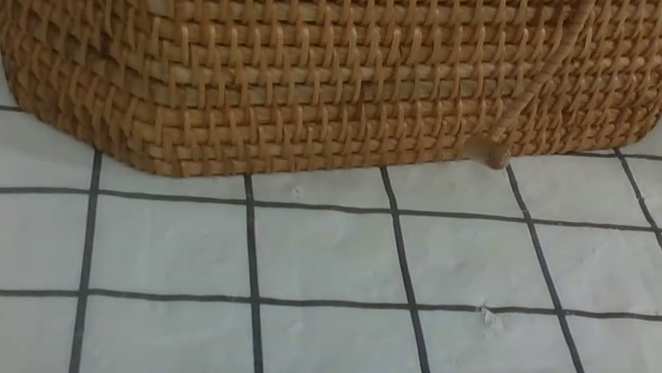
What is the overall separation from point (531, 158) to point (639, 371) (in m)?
0.098

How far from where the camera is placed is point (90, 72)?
27.9 cm

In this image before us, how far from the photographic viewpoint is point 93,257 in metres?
0.264

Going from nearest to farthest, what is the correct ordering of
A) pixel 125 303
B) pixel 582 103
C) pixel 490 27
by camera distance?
pixel 125 303 → pixel 490 27 → pixel 582 103

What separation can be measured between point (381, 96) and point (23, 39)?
11.4 cm

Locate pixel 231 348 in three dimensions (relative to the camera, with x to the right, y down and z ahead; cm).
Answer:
(-2.8, 4.5, 24.9)

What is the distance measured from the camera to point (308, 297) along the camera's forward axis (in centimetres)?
26.8

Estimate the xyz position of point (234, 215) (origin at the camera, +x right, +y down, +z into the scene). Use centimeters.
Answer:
(-3.1, 0.9, 28.8)

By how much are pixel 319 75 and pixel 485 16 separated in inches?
2.18

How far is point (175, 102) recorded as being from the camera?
273 mm

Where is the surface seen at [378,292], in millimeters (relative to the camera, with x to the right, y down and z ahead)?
(14, 32, 276)

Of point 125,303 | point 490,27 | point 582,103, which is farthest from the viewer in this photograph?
point 582,103

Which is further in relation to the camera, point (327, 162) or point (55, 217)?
point (327, 162)

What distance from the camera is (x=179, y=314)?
0.255m

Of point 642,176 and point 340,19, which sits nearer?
point 340,19

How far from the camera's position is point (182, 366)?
24.2 centimetres

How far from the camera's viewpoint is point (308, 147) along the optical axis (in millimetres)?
300

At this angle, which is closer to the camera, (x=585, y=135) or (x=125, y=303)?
(x=125, y=303)

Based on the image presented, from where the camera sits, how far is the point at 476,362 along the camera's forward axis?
263 millimetres

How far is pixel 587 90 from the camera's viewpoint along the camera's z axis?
1.072ft

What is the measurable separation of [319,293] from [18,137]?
11.2 cm

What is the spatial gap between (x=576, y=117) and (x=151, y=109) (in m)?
0.155

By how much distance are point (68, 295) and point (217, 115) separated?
2.79 inches
